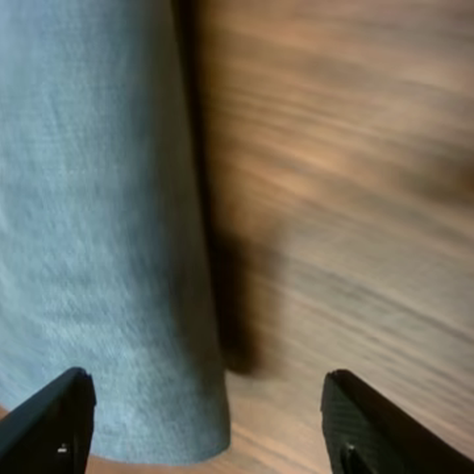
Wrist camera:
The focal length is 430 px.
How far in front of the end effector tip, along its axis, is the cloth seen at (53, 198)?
About 7.1 cm along the axis.
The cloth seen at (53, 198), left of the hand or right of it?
Left.
